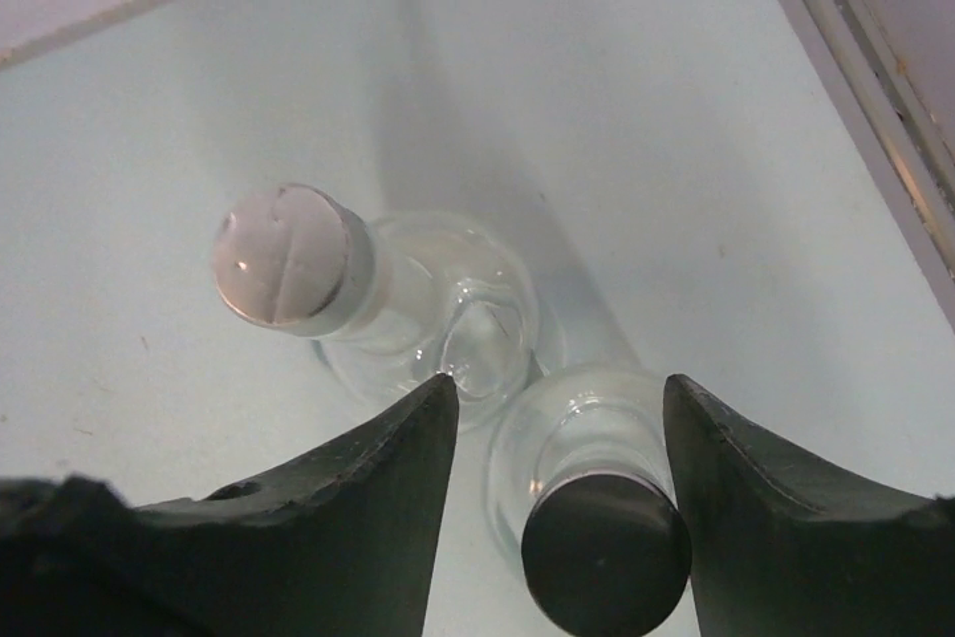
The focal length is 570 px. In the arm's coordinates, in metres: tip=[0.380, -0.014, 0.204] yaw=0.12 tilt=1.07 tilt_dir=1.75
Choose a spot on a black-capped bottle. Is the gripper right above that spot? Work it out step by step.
Black-capped bottle: at (604, 551)
Where the gripper would land: (595, 408)
Offset right in the picture ≈ 0.012 m
Offset up in the picture ≈ -0.033 m
Picture right, in the arm's axes = (cos(yaw), sin(yaw)) = (cos(0.12), sin(0.12)) = (0.993, 0.120)
Picture up, in the arm's axes = (-sin(yaw), cos(yaw)) = (-0.120, 0.993)
Move = offset right × picture right + offset up × picture up = 0.012 × (0.993, 0.120) + (-0.033) × (-0.120, 0.993) = (0.016, -0.031) m
Goal = tip + move = (0.380, -0.014) + (0.016, -0.031) = (0.396, -0.045) m
Distance to move = √(0.016² + (-0.031)²) = 0.035 m
Lined up (within 0.02 m)? 0.035 ≥ 0.02, so no
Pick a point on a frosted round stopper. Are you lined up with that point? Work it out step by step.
Frosted round stopper: at (292, 259)
Where the gripper would land: (595, 408)
Offset right in the picture ≈ -0.054 m
Offset up in the picture ≈ 0.027 m
Picture right, in the arm's axes = (cos(yaw), sin(yaw)) = (cos(0.12), sin(0.12)) = (0.993, 0.120)
Picture up, in the arm's axes = (-sin(yaw), cos(yaw)) = (-0.120, 0.993)
Move = offset right × picture right + offset up × picture up = -0.054 × (0.993, 0.120) + 0.027 × (-0.120, 0.993) = (-0.057, 0.020) m
Goal = tip + move = (0.380, -0.014) + (-0.057, 0.020) = (0.323, 0.006) m
Distance to move = √((-0.057)² + 0.020²) = 0.060 m
Lined up (within 0.02 m)? 0.060 ≥ 0.02, so no
